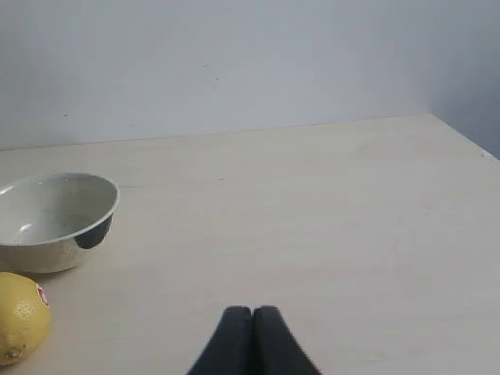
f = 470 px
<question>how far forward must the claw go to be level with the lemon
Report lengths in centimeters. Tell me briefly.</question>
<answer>The lemon: 16.9 cm.</answer>
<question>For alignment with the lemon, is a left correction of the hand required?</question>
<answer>Yes</answer>
